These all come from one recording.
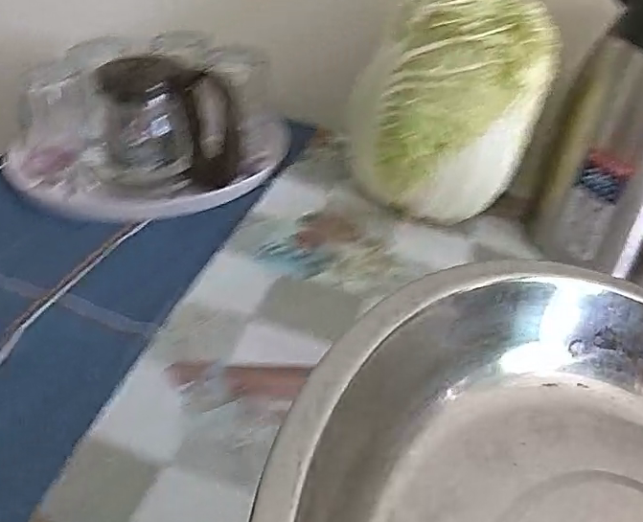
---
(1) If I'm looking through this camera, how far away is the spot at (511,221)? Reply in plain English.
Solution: 55.6 cm, roughly.
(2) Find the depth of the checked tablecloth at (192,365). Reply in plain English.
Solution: I'd estimate 34.8 cm.
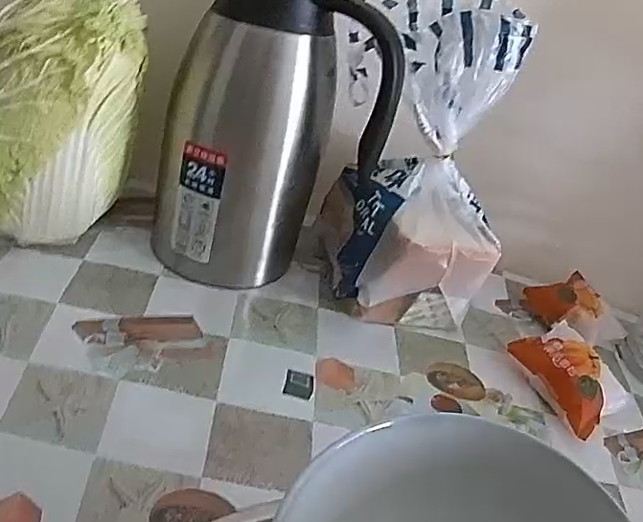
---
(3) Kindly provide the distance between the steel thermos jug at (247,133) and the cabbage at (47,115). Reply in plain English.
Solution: Around 14.2 cm, point to point.
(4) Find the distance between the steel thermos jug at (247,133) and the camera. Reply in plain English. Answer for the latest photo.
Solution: The camera is 41.6 cm from the steel thermos jug at (247,133).
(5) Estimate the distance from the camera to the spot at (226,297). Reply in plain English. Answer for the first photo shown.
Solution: About 40.2 cm from the camera.
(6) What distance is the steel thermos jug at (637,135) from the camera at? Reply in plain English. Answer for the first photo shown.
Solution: Close to 42.6 cm.
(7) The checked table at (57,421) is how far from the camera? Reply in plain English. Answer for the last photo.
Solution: About 32.6 cm from the camera.
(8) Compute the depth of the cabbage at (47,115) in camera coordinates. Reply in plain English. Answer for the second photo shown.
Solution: That's 37.0 cm.
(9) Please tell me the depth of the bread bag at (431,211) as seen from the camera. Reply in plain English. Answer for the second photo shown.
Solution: Somewhere near 43.9 cm.
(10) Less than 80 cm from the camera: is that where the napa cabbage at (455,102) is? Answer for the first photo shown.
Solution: Yes.
